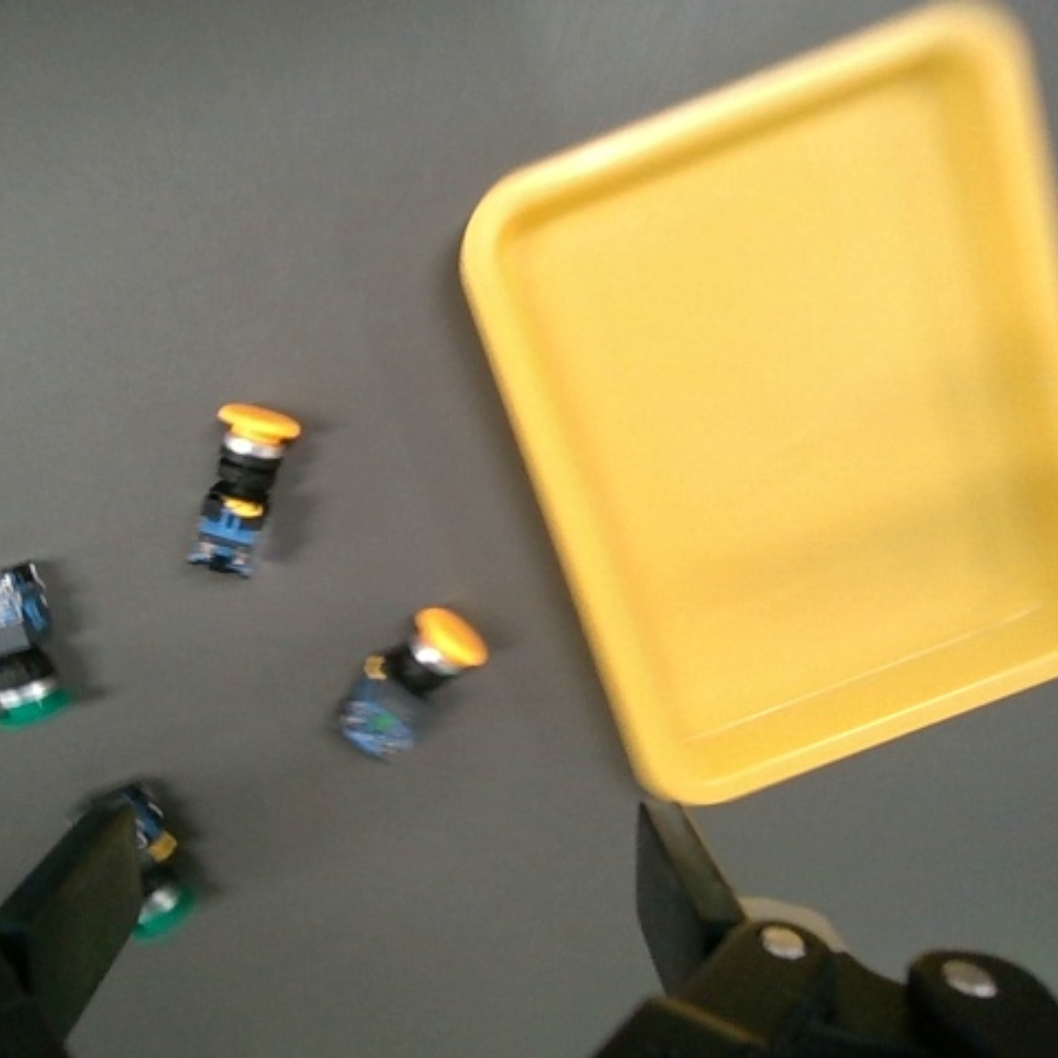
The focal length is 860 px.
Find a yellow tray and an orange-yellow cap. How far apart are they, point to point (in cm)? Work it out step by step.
Yellow tray: at (776, 314), depth ≈ 42.3 cm
Orange-yellow cap: at (444, 629), depth ≈ 43.7 cm
Difference in the image plane ≈ 22.9 cm
Depth difference = 43.7 - 42.3 = 1.4 cm
Total distance = √(difference in the image plane² + depth difference²) = √(22.9² + 1.4²) = 22.9 cm
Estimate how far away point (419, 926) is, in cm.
49.8
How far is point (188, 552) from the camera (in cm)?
44.1
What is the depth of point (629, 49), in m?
0.394
